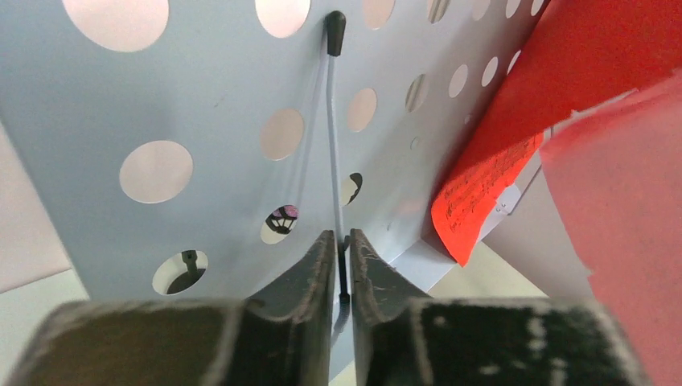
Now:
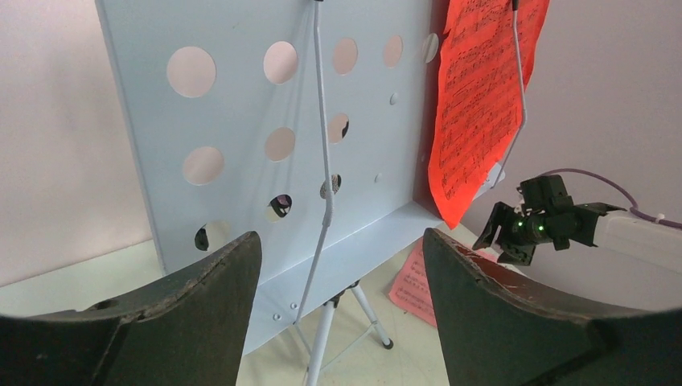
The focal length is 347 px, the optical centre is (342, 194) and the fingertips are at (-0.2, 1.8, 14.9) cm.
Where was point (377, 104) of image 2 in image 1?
[394, 154]
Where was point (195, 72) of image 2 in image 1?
[164, 171]
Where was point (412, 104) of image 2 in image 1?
[433, 146]
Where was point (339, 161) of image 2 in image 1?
[349, 222]
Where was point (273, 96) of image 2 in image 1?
[271, 173]
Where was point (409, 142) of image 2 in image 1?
[422, 183]
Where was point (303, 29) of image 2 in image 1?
[311, 90]
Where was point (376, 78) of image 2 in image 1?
[396, 127]
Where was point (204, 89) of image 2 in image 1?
[177, 189]
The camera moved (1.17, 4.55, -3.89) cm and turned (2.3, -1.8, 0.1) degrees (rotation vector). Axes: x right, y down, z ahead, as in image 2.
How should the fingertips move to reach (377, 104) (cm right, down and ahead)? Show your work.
Same point in image 1: (394, 154)
Lens distortion: small
Without the rotation = (394, 154) rotated by (-2.3, 1.8, -0.1) degrees = (405, 168)
Parallax in y = 168 - 104 = 64 px
Pixels from centre = 168 - 194 = -26 px
Depth = (focal length · move down - pixels from centre · move ahead) / parallax = (347 · 4.55 - (-26) · (-3.89)) / 64 = (1578.85 - 101.14) / 64 = 1477.71 / 64 = 23.1 cm
Right of the camera = (x - centre x) · depth / focal length = (377 - 342) · 23.1 / 347 = 2.3 cm
Down from the camera = (y - centre y) · depth / focal length = (104 - 194) · 23.1 / 347 = -6.0 cm
From the fingertips = (right, down, depth) - fingertips = (2.3, -6.0, 23.1) - (-0.2, 1.8, 14.9) = (2.5, -7.8, 8.2) cm
If I closed now, would that point be between the fingertips? no
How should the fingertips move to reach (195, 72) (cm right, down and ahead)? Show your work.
Same point in image 1: (164, 171)
Lens distortion: small
Without the rotation = (164, 171) rotated by (-2.3, 1.8, -0.1) degrees = (178, 186)
Parallax in y = 186 - 72 = 114 px
Pixels from centre = 186 - 194 = -8 px
Depth = (focal length · move down - pixels from centre · move ahead) / parallax = (347 · 4.55 - (-8) · (-3.89)) / 114 = (1578.85 - 31.12) / 114 = 1547.73 / 114 = 13.6 cm
Right of the camera = (x - centre x) · depth / focal length = (195 - 342) · 13.6 / 347 = -5.8 cm
Down from the camera = (y - centre y) · depth / focal length = (72 - 194) · 13.6 / 347 = -4.8 cm
From the fingertips = (right, down, depth) - fingertips = (-5.8, -4.8, 13.6) - (-0.2, 1.8, 14.9) = (-5.6, -6.6, -1.3) cm
If I closed now, would that point be between the fingertips? no
